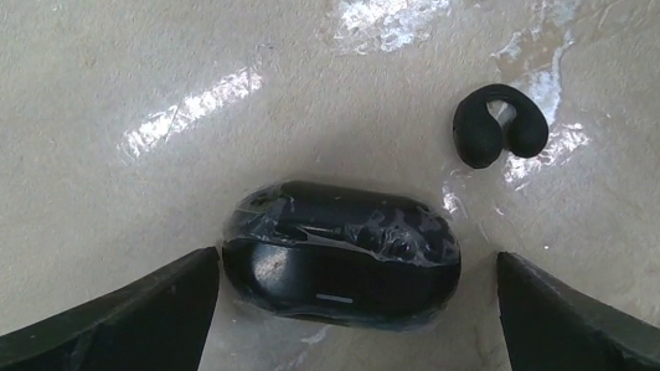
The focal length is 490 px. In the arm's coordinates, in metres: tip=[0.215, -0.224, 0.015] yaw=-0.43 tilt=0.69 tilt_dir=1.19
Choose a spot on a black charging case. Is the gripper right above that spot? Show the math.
Black charging case: at (326, 253)
Spot straight below the gripper: (355, 260)
Gap right in the picture ≈ -0.006 m
Gap up in the picture ≈ 0.008 m
Picture right, in the arm's axes = (cos(yaw), sin(yaw)) = (cos(-0.43), sin(-0.43)) = (0.909, -0.417)
Picture up, in the arm's axes = (-sin(yaw), cos(yaw)) = (0.417, 0.909)
Move = gap right × picture right + gap up × picture up = -0.006 × (0.909, -0.417) + 0.008 × (0.417, 0.909) = (-0.002, 0.010) m
New position = tip + move = (0.215, -0.224) + (-0.002, 0.010) = (0.213, -0.214) m
Distance to move = √((-0.002)² + 0.010²) = 0.010 m
Lined up (within 0.02 m)? 0.010 < 0.02, so yes
